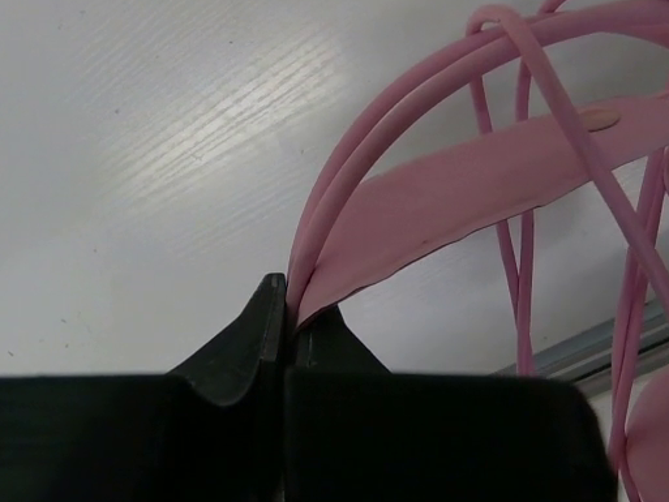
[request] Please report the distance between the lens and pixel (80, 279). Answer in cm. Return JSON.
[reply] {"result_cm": 32.9}
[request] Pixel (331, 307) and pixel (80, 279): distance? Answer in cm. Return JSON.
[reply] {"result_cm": 27.2}
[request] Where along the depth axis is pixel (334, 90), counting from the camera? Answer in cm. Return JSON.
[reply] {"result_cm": 28.3}
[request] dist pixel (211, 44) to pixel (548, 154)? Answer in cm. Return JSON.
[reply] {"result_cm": 21.9}
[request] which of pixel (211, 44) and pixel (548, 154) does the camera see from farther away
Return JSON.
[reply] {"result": "pixel (211, 44)"}
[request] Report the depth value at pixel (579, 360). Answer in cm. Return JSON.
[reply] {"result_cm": 33.4}
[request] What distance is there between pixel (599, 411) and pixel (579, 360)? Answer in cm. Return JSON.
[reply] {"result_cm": 3.9}
